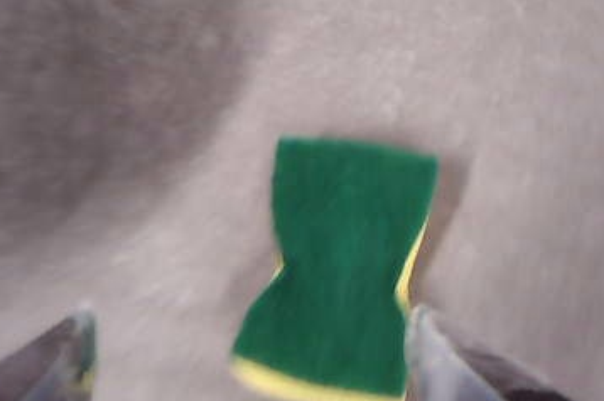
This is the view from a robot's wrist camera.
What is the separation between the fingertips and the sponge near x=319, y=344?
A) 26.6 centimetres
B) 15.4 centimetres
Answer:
B
